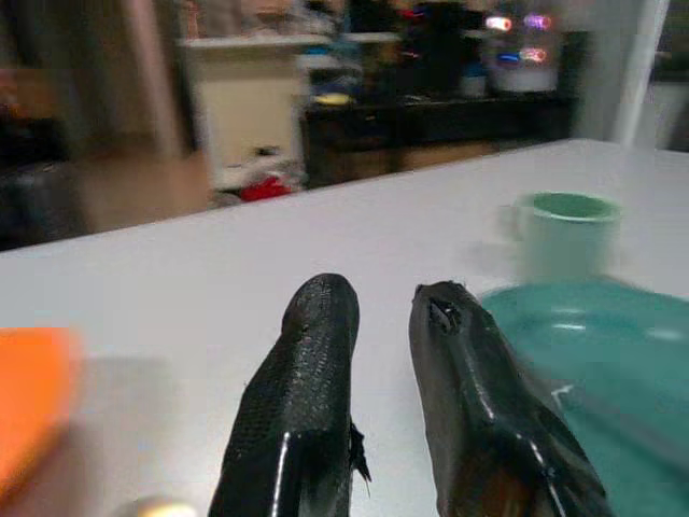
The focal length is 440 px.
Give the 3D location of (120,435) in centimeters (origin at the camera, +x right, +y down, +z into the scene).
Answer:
(-13.6, 10.6, 26.5)

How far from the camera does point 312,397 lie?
0.06 m

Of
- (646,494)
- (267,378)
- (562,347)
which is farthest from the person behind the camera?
(562,347)

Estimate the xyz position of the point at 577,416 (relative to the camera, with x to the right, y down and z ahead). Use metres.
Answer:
(0.136, 0.093, 0.258)

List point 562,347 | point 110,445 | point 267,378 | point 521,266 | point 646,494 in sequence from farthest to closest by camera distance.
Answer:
1. point 521,266
2. point 562,347
3. point 110,445
4. point 646,494
5. point 267,378

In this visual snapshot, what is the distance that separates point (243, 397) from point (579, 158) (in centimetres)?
96.9

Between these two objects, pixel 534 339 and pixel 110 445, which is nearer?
pixel 110 445

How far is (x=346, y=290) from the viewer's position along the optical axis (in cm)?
9.1

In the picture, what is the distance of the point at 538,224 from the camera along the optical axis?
38.1 centimetres

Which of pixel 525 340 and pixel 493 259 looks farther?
pixel 493 259

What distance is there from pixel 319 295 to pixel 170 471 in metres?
0.21

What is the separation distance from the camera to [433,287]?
3.51 inches

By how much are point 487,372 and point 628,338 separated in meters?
0.31

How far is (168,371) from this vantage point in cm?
32.1

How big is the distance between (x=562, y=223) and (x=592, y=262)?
0.05 metres

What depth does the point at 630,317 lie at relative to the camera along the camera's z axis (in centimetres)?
32.3

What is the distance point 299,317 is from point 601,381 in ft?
0.90

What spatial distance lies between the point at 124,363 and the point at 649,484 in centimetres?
33.8

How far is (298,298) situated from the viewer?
90 mm

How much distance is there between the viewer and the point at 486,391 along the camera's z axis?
6.2cm

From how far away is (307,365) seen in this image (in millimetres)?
67

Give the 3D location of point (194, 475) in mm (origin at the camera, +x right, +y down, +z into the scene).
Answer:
(-82, 116, 236)
